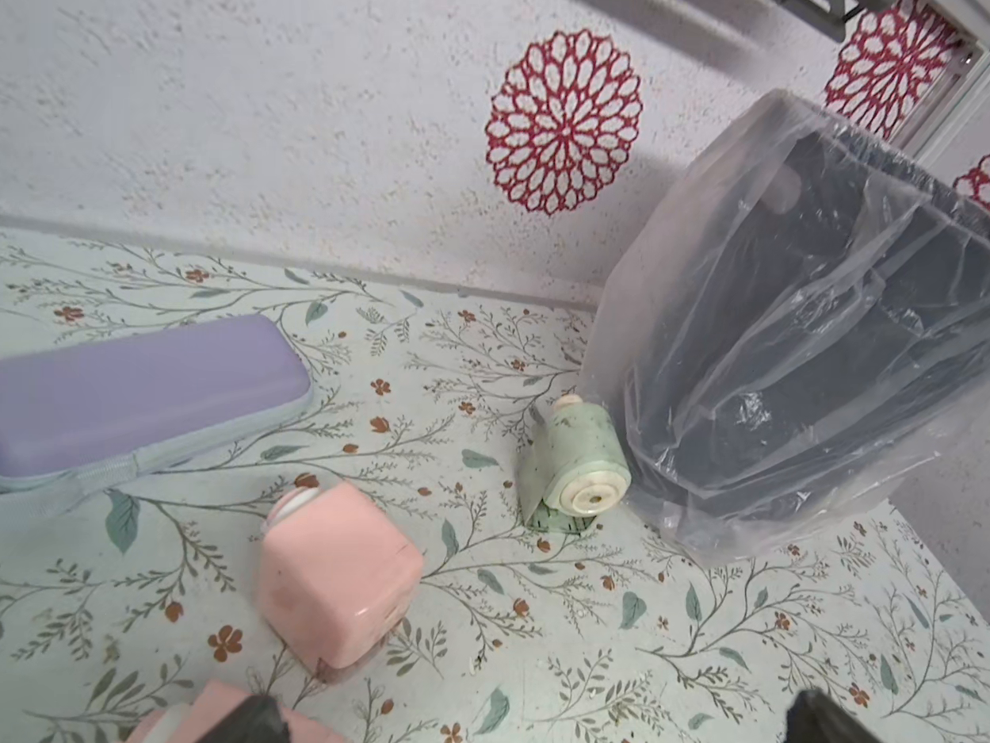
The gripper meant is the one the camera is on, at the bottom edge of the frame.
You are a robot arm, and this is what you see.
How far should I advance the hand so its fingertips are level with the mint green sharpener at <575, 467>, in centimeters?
24.0 centimeters

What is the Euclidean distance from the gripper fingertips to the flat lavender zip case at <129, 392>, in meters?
0.312 meters

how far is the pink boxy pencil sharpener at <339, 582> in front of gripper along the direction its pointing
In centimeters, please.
12.1 centimeters

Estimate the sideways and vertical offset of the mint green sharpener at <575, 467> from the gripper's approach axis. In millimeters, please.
17 millimeters right / 100 millimeters down

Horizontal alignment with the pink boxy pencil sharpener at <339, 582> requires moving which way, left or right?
Left

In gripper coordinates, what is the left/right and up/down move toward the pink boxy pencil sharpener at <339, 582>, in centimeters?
9.5 centimeters left / 8.3 centimeters down

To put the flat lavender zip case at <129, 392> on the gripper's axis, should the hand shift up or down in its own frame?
Down

